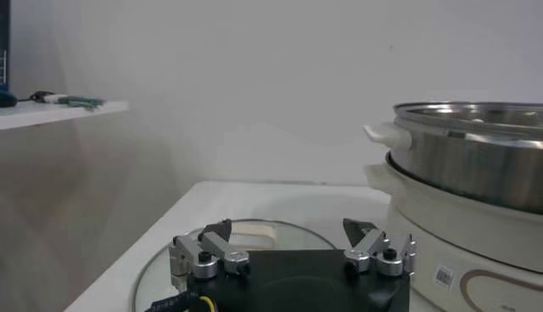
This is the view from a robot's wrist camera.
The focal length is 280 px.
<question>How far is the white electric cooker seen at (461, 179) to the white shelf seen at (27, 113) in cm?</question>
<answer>56.0</answer>
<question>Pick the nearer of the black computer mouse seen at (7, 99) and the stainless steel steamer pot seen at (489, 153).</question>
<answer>stainless steel steamer pot</answer>
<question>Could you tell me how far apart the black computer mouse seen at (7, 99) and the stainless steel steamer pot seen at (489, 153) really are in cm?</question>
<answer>67.6</answer>
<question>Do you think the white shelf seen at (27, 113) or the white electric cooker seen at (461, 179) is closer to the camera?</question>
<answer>white electric cooker</answer>
